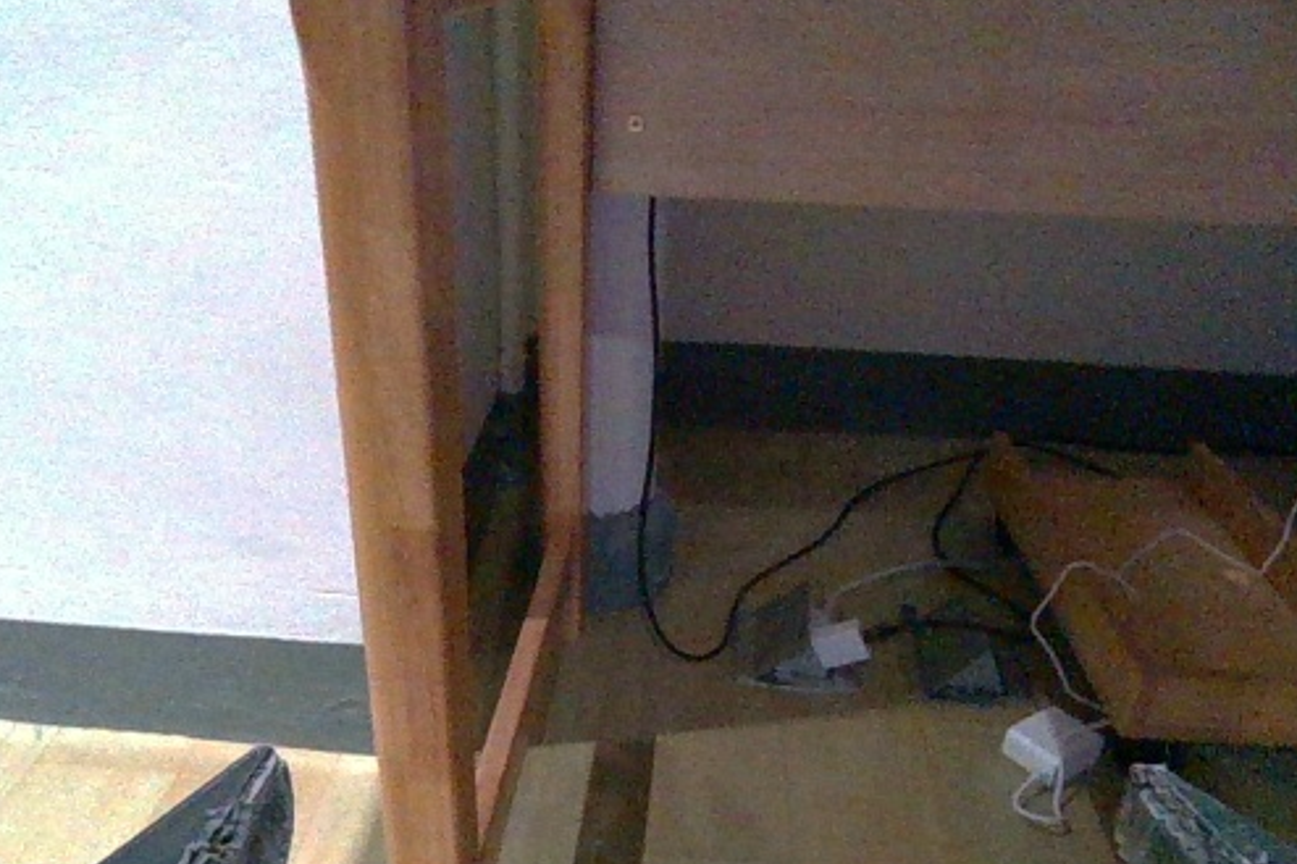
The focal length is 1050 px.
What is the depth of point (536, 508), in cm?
102.4
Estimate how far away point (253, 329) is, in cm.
67.2
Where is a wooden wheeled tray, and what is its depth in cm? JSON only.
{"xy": [1222, 628], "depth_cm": 95.0}
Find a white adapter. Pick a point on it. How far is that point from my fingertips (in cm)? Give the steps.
Where the fingertips would meet: at (702, 797), depth: about 10.2 cm
White adapter: at (1046, 744), depth: about 90.5 cm
Forward = object depth - fingertip depth = 90.5 - 10.2 = 80.3 cm
Right of the fingertips: about 36.9 cm
Down from the fingertips: about 12.4 cm
Straight-line distance = sqrt(forward^2 + right^2 + down^2) = sqrt(80.3^2 + 36.9^2 + 12.4^2) = 89.2 cm
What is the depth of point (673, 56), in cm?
70.9
